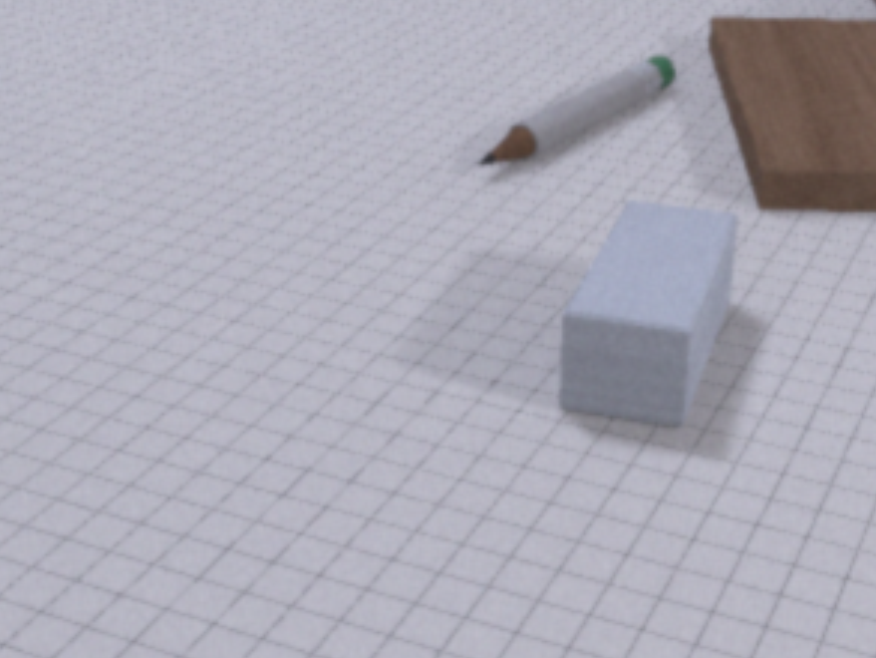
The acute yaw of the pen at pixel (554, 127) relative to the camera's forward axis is 38°.
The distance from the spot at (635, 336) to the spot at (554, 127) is 141mm.
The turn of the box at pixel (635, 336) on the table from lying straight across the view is 71°.
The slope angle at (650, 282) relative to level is 0°.
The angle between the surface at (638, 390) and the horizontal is 90°.
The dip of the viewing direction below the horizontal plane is 28°.
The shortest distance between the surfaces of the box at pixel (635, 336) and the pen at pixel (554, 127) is 69mm.
